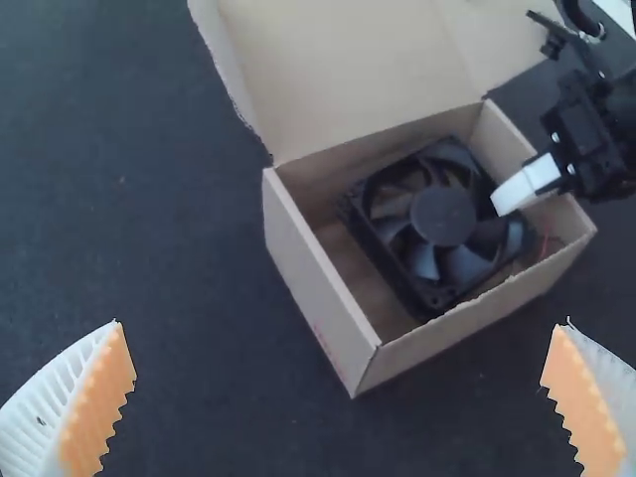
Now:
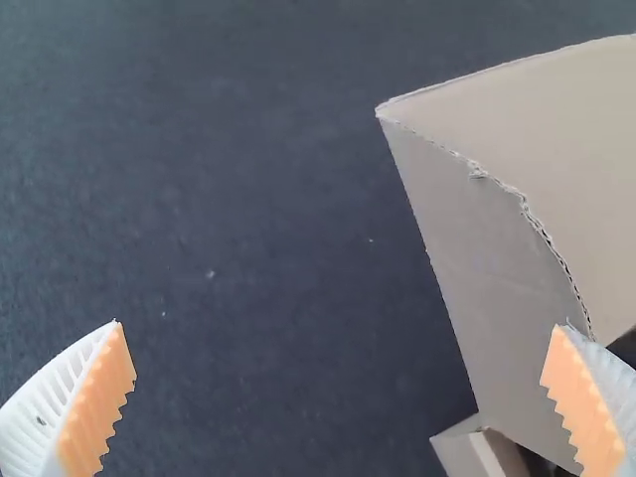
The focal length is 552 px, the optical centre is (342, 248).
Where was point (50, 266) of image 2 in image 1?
[8, 193]
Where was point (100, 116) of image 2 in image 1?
[44, 100]
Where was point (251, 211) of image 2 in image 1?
[148, 140]
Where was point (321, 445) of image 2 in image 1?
[200, 278]
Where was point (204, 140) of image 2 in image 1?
[116, 104]
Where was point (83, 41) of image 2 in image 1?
[30, 57]
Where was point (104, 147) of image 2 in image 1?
[48, 117]
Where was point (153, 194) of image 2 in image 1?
[82, 139]
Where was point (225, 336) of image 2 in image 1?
[130, 215]
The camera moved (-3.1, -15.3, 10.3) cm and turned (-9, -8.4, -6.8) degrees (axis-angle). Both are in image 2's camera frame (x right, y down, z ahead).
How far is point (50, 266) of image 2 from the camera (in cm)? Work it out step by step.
Same point in image 1: (8, 193)
Lens distortion: too large to triangulate
Depth ≈ 30.8 cm
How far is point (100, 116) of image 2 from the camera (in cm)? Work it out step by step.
Same point in image 1: (44, 100)
Lens distortion: too large to triangulate
Depth ≈ 35.1 cm
